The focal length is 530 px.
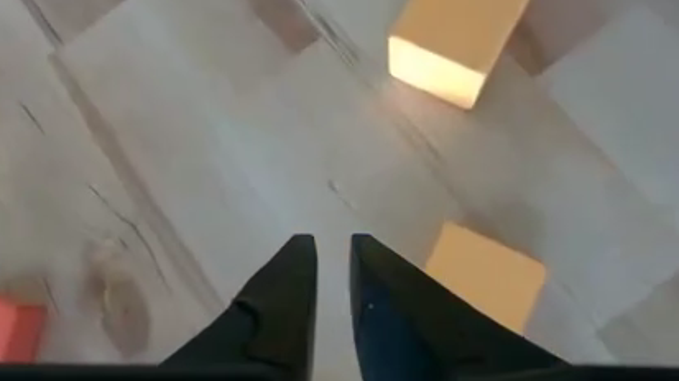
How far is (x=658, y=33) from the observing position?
0.177 metres

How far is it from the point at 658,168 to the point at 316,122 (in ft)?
0.348

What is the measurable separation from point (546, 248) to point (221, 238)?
103 mm

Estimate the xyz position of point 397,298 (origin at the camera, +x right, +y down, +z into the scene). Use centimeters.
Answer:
(0.8, 1.5, 7.9)

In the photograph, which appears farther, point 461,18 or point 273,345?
point 461,18

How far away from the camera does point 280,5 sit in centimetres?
19.2

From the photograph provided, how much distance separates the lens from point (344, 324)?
0.553 ft

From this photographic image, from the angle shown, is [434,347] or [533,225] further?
[533,225]

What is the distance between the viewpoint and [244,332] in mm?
66

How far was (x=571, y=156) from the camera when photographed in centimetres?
17.2

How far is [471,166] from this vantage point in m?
0.174

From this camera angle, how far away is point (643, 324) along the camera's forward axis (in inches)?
6.33

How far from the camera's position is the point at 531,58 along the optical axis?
179 mm

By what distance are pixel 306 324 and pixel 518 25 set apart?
148mm

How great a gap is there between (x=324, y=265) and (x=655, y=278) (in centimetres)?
9.6

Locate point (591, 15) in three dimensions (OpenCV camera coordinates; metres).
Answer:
(0.082, -0.058, 0.180)

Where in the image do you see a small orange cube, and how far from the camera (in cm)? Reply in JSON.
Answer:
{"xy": [484, 278], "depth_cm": 15.5}

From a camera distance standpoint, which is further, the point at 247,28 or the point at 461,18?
the point at 247,28
